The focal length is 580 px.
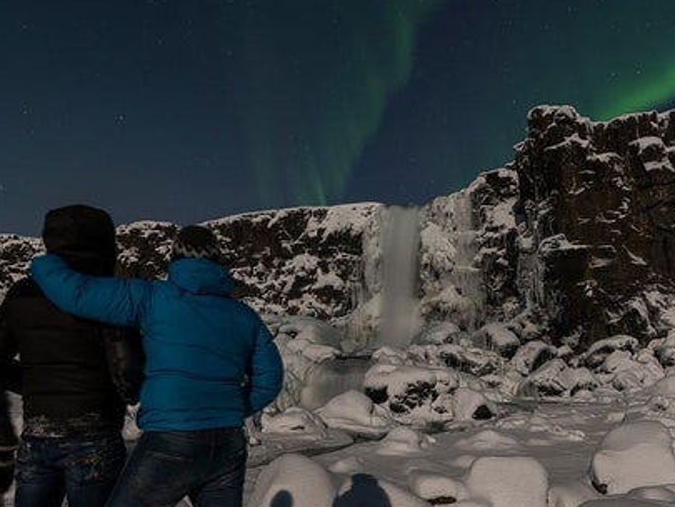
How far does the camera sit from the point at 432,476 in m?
7.87

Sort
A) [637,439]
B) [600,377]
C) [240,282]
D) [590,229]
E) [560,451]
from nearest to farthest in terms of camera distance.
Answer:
1. [637,439]
2. [560,451]
3. [600,377]
4. [590,229]
5. [240,282]

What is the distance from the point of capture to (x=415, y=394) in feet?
73.7

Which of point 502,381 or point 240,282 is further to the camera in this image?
point 240,282

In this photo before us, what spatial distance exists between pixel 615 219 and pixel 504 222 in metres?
8.76

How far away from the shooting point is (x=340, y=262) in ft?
166

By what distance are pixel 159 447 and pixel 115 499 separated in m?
0.26

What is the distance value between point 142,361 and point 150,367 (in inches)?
7.3

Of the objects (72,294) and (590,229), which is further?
(590,229)

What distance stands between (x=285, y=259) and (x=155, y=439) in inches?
1988

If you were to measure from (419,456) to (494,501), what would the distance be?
4.86 metres

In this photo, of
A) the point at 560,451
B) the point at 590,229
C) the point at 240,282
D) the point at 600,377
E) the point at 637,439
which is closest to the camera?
the point at 637,439

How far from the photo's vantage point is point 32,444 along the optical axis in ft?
7.75

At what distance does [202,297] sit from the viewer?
2370 millimetres

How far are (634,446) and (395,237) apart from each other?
35.5 m

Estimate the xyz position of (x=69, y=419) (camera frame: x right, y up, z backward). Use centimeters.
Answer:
(-111, -70, -235)

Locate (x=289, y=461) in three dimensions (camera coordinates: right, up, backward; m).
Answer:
(-0.61, -2.67, -7.10)

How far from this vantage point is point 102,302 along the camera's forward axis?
2279mm

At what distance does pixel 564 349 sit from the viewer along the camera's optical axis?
30.0 m

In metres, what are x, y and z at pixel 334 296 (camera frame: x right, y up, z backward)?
(-0.24, -3.97, -49.82)

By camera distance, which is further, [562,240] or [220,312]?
[562,240]

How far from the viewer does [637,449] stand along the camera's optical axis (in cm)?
816

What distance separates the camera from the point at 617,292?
1176 inches
